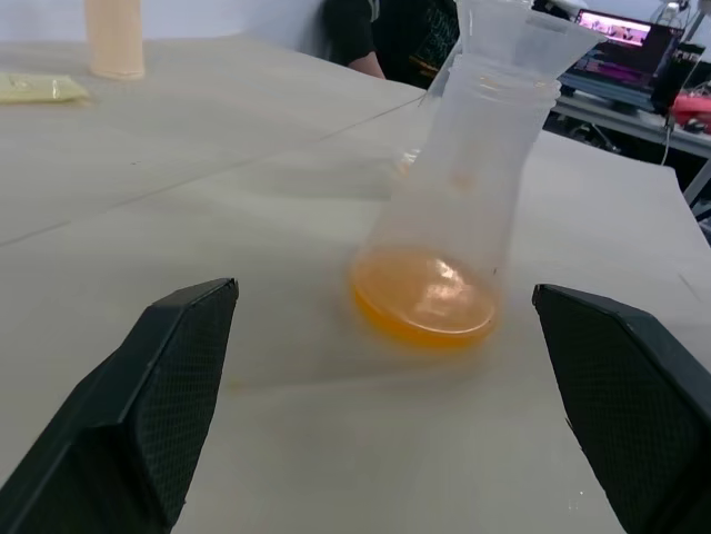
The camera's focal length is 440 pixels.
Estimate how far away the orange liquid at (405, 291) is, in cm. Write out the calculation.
Actual size ≈ 8.5 cm
Endpoints: (350, 273), (494, 321)
Apparent size = √((494 - 350)² + (321 - 273)²) = 152 px
Depth = focal length × actual size / apparent size = 440 × 8.5 / 152 = 24.6 cm
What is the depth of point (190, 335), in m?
0.07
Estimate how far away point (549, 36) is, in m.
0.15
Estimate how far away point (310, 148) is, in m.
0.44
